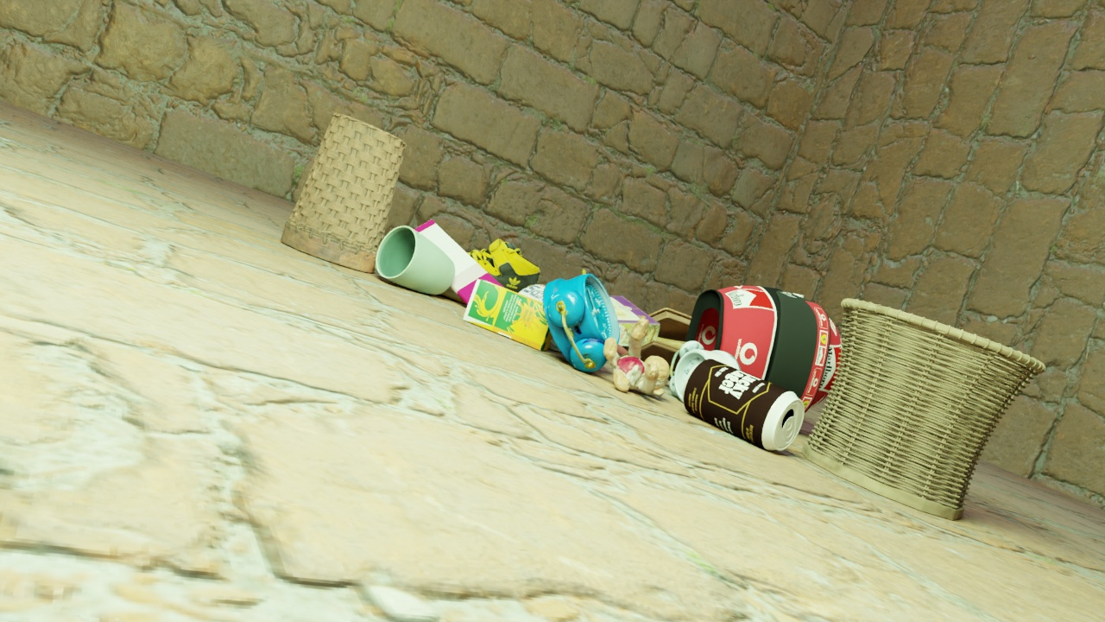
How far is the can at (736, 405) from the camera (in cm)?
91.9
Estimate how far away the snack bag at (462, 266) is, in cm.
128.1
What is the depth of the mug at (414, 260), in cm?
121.5
